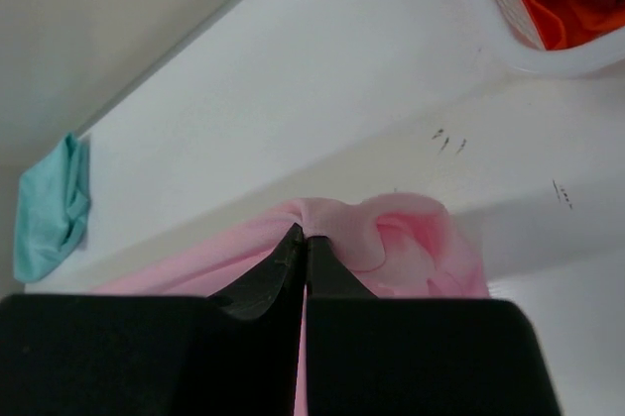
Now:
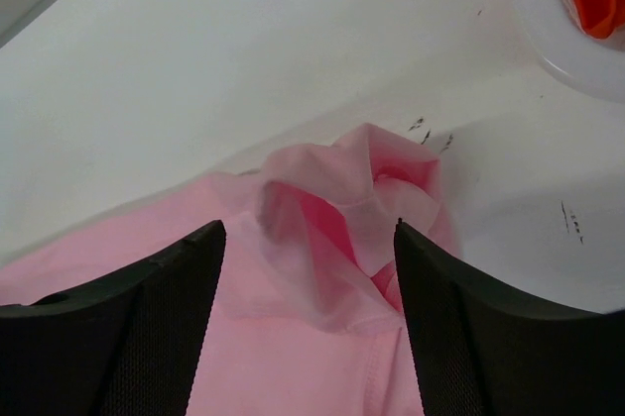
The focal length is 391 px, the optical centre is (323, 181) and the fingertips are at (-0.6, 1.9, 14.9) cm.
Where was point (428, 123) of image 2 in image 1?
[446, 132]
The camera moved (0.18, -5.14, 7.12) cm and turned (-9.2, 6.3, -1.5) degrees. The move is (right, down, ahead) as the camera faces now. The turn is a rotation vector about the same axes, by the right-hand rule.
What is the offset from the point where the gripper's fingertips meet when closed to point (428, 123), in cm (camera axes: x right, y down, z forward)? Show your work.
In image 1: (446, 132)
Lens distortion: small
Corrected for the turn = (446, 132) rotated by (9.2, -6.3, 1.5) degrees = (405, 71)
Disparity in y = 71 − 123 = -52 px
Pixels from centre = 71 − 181 = -110 px
Depth = (focal length × move down − pixels from centre × move ahead) ÷ disparity = (391 × (-5.14) − (-110) × 7.12) ÷ (-52) = (-2009.74 − (-783.2)) ÷ (-52) = -1226.54 ÷ (-52) = 23.6 cm
Right of the camera = (x − centre x) × depth ÷ focal length = (428 − 323) × 23.6 ÷ 391 = 6.3 cm
Down from the camera = (y − centre y) × depth ÷ focal length = (123 − 181) × 23.6 ÷ 391 = -3.5 cm
From the fingertips = (right, down, depth) − fingertips = (6.3, -3.5, 23.6) − (-0.6, 1.9, 14.9) = (6.9, -5.4, 8.7) cm
Is that point where the fingertips would close? no
